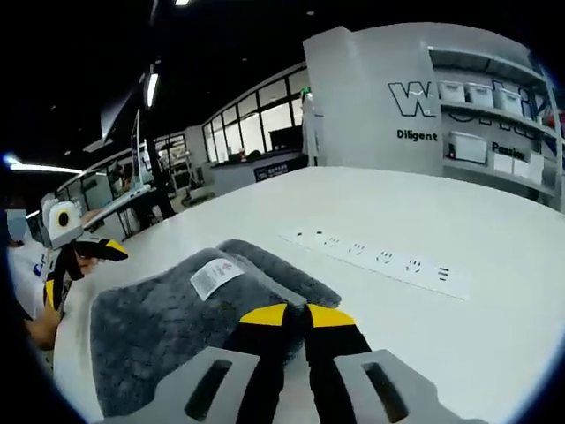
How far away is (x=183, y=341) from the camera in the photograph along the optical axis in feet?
0.344

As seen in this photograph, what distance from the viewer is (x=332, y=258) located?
0.239 meters

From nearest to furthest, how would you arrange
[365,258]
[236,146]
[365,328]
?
[365,328] → [365,258] → [236,146]

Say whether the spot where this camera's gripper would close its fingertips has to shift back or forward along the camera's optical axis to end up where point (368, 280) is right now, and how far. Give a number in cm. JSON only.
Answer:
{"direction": "forward", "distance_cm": 6.1}

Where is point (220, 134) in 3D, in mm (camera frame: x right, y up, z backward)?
(-2326, 2754, -5247)

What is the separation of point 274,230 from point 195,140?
653.0cm

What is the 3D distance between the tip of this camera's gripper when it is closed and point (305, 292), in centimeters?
2.1

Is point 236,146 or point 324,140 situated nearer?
point 324,140

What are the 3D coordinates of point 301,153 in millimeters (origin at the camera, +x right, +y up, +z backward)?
(123, 904, -2411)

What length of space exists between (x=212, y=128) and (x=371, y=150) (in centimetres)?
544.8

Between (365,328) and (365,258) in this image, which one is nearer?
(365,328)

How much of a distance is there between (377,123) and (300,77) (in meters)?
1.894

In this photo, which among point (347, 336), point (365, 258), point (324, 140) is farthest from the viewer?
point (324, 140)

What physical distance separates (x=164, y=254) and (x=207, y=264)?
0.224 m

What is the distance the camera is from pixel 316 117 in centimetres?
218.7

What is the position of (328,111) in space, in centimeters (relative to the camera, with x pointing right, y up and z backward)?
(49.5, 147.2, -219.5)

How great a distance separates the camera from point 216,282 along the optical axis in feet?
0.481

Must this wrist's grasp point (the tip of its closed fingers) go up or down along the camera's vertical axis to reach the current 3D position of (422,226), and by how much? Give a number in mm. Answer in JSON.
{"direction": "up", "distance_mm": 44}

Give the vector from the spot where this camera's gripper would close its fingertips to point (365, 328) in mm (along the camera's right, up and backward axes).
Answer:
(52, -40, -7)

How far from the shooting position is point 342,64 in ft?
5.771

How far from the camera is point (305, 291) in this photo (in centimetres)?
14.9

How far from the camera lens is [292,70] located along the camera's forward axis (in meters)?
2.681

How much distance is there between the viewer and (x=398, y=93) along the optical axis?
62.44 inches

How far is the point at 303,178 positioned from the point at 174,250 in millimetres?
531

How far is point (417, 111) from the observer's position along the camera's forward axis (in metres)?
1.545

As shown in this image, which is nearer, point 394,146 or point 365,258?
point 365,258

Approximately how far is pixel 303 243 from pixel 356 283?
0.115 metres
